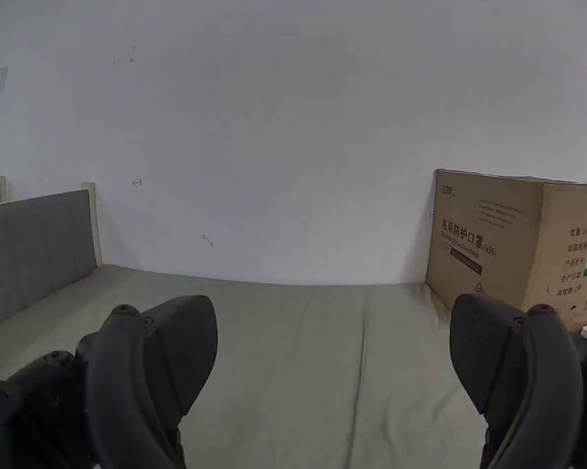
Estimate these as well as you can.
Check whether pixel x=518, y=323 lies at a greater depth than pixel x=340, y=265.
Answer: No.
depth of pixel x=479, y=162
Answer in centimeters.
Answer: 96.2
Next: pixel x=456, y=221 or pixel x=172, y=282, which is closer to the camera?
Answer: pixel x=456, y=221
